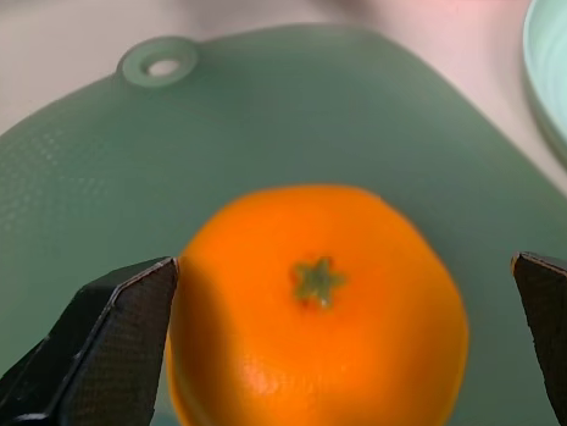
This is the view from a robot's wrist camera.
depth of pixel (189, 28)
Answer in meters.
0.247 m

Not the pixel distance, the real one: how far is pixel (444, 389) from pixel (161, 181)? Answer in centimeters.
13.5 cm

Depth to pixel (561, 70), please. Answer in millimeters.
212 mm

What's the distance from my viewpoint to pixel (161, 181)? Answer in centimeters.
19.4 cm

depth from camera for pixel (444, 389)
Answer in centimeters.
10.0 cm

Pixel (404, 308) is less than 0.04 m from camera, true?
no

